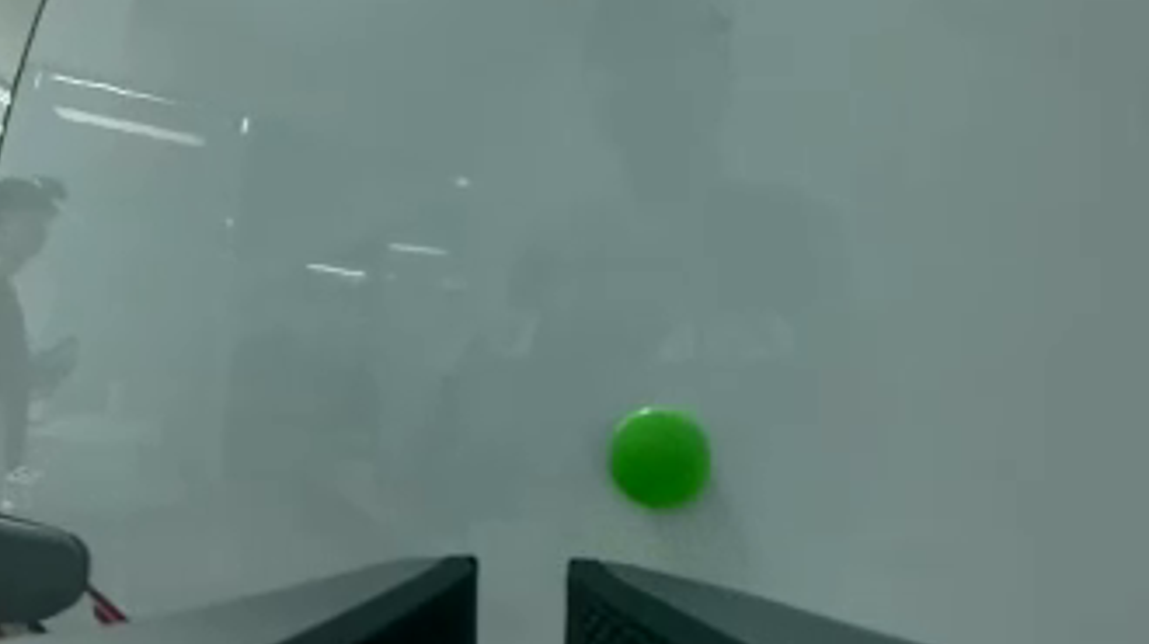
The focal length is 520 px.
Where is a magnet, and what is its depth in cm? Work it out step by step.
Position in the image: (663, 461)
Opposite edges: (607, 459), (708, 459)
Apparent size = 708 - 607 = 101 px
Actual size ≈ 3.0 cm
Depth = focal length · actual size / apparent size = 520 · 3.0 / 101 = 15.4 cm
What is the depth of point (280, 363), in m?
0.229
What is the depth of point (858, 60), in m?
0.140
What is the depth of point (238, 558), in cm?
23.1
